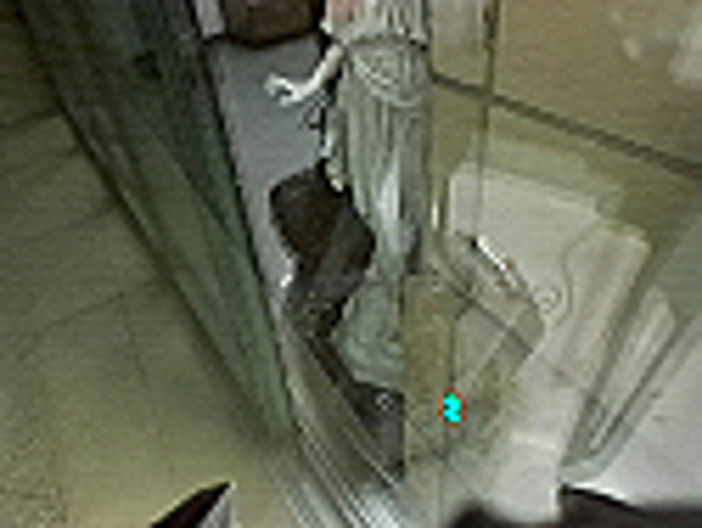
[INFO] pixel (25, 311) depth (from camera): 73.3 in
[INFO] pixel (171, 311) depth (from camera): 70.3 in
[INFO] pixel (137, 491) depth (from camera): 52.1 in
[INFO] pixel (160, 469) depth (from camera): 53.4 in
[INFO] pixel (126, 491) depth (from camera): 52.1 in
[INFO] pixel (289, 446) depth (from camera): 53.0 in
